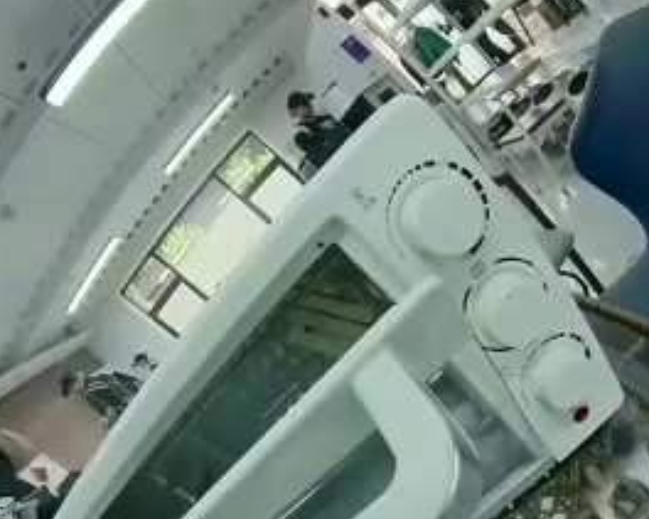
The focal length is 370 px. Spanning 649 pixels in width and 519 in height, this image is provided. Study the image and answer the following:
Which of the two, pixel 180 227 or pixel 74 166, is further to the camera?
pixel 180 227

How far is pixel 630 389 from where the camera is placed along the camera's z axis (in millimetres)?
241

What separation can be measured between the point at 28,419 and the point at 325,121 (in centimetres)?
434.4

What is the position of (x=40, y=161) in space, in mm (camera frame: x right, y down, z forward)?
(-2252, -941, 2683)

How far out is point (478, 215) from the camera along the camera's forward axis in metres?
0.173

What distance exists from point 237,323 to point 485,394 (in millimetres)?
150

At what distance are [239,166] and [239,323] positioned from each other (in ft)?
16.636

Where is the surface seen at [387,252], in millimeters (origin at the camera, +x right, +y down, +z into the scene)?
(30, -4, 184)

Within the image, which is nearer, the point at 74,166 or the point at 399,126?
the point at 399,126

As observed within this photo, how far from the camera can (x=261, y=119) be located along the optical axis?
5.174m

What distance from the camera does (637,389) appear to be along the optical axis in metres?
0.236

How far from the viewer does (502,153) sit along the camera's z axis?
118.24 inches

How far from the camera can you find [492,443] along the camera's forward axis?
22.0 centimetres

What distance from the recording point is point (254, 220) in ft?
16.043

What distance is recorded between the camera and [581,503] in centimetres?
20.1

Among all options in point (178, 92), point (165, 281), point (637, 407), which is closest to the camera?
point (637, 407)

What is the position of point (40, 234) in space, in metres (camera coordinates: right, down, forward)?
(-2.791, -0.414, 3.264)

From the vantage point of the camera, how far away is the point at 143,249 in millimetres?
4698

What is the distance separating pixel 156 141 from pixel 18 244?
1.777 metres

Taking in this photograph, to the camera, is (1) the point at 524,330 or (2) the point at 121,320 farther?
(2) the point at 121,320

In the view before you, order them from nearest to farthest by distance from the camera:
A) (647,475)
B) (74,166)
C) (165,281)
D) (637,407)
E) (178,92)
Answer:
1. (647,475)
2. (637,407)
3. (74,166)
4. (178,92)
5. (165,281)

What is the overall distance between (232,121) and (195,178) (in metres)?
0.918

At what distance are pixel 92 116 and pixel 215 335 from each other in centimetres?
363.4
